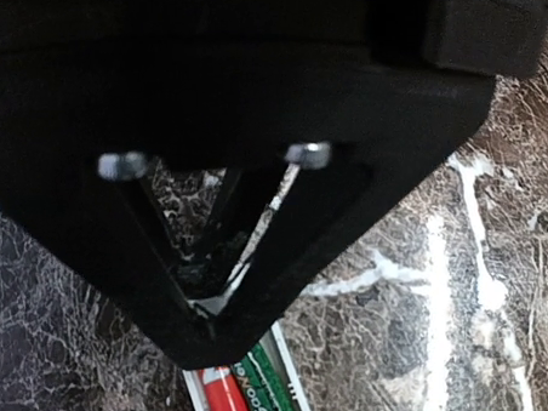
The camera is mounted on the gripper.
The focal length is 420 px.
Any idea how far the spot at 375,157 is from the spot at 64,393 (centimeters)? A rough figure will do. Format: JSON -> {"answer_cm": 13}
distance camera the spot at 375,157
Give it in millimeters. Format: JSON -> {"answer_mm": 51}
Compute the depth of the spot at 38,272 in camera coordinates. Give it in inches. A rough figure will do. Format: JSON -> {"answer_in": 5}
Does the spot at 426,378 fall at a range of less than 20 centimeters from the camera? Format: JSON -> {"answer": true}
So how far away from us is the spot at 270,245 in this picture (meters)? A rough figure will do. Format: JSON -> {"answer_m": 0.07}
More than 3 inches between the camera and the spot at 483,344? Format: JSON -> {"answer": true}
